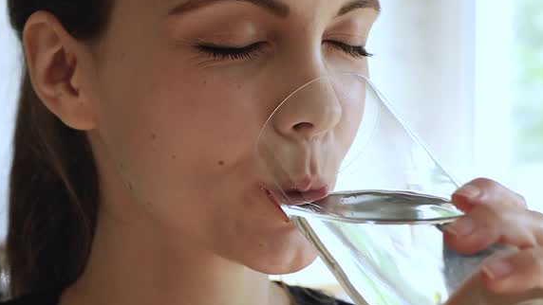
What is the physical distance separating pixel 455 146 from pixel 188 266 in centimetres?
253

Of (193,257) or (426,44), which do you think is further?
(426,44)

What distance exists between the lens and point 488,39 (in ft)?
11.6

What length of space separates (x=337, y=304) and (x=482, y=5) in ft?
7.90

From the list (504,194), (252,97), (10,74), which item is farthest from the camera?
(10,74)

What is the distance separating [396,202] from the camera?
789 mm

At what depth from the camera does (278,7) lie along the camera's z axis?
941mm

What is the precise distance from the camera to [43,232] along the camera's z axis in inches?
50.8

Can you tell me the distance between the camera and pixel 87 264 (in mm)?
1207

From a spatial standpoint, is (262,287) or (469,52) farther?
(469,52)

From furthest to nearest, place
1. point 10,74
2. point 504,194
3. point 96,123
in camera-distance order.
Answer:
point 10,74
point 96,123
point 504,194

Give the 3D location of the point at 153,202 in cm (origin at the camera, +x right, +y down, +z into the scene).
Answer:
(-9, 4, 102)

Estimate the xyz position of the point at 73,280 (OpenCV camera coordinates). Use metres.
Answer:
(-0.20, 0.13, 1.25)

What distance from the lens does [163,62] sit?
99 cm

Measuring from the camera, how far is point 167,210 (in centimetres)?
101

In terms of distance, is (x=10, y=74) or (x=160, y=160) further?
(x=10, y=74)

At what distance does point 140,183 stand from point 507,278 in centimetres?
40

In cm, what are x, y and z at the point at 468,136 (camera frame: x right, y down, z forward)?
(54, -4, 355)

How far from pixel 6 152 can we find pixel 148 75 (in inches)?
90.7

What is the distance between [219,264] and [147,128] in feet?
0.56

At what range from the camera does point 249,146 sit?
935 millimetres

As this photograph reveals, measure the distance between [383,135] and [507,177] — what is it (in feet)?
8.47

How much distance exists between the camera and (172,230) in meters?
1.05
